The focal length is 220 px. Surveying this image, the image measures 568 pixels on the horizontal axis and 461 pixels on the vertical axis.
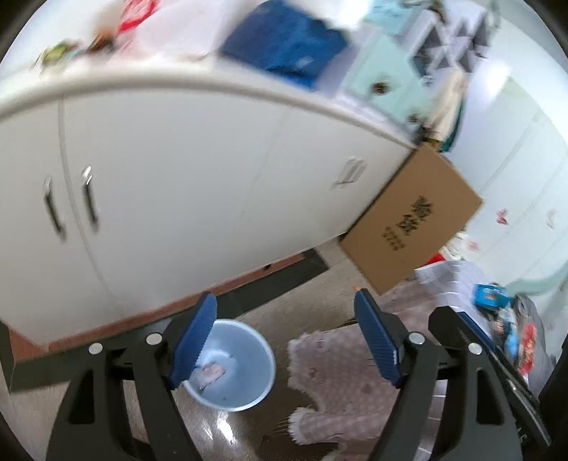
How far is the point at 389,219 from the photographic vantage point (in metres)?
1.132

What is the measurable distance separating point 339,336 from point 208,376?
47.6 cm

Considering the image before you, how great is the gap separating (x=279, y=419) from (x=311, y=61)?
114.0cm

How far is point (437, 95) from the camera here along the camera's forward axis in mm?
833

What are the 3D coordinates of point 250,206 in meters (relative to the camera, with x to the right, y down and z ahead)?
(-0.083, -0.061, 0.550)

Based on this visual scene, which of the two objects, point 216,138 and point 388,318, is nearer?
point 388,318

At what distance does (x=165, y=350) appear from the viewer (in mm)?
67

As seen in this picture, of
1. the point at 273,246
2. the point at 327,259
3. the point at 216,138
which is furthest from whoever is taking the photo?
the point at 327,259

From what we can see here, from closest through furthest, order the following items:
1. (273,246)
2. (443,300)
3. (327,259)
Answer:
1. (443,300)
2. (273,246)
3. (327,259)

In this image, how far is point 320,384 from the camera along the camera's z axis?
477 millimetres

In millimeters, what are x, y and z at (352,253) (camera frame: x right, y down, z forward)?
(432, 143, 1352)

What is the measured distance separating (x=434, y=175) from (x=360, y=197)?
1.360 feet

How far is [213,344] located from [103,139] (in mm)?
656

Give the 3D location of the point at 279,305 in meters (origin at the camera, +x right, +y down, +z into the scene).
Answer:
(-0.019, 0.333, 0.952)

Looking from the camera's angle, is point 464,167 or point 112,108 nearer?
point 112,108

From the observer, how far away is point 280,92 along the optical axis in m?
0.331

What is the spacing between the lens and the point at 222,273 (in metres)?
0.769

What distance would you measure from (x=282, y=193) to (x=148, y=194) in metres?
0.351

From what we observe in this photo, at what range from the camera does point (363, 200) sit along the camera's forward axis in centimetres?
108.5

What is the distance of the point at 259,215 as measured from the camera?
0.616 meters

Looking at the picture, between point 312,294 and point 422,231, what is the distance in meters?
0.667

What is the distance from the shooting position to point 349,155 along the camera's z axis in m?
0.643

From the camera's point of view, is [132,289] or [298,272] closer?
[132,289]
